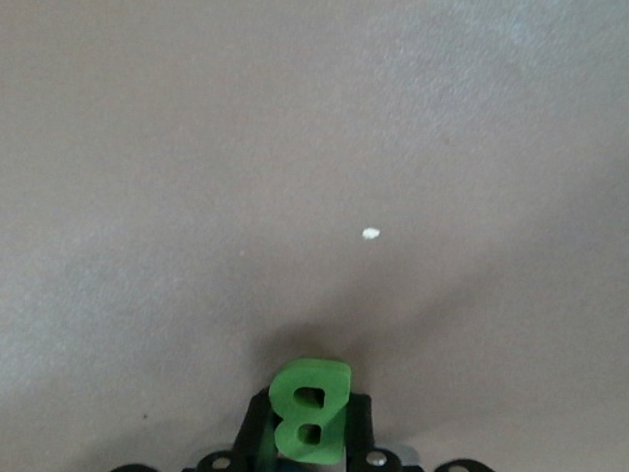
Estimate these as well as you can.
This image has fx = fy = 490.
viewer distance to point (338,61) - 14.3 cm
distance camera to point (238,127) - 14.8 cm
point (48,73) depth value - 15.1 cm
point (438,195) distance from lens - 14.5 cm
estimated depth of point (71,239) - 15.6 cm
